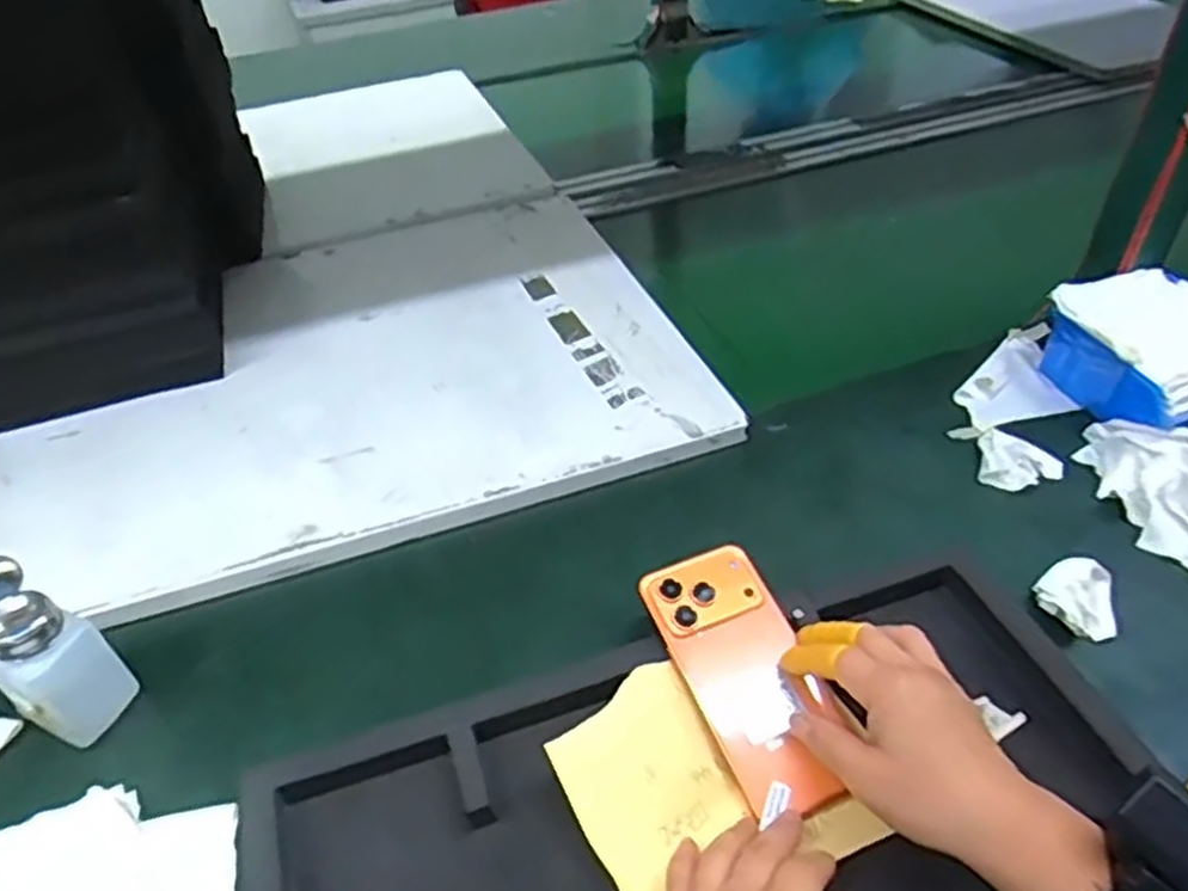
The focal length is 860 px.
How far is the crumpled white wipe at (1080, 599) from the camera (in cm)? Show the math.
Endpoints: (1031, 591), (1112, 591)
Physical size ≈ 5.2 cm
Size in pixels = 1112 - 1031 = 81 px
Depth = focal length × physical size / size in pixels = 860 × 5.2 / 81 = 55.2 cm
